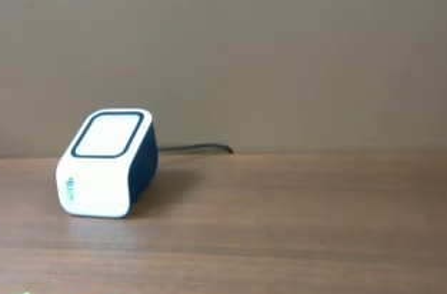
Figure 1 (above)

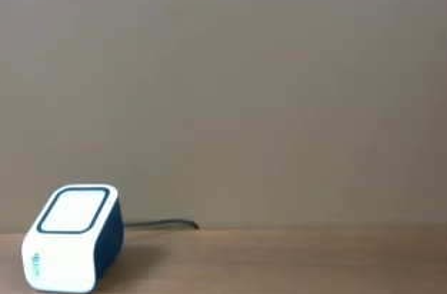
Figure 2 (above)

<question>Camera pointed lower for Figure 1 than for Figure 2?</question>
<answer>Yes</answer>
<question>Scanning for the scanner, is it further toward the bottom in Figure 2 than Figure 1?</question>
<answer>Yes</answer>
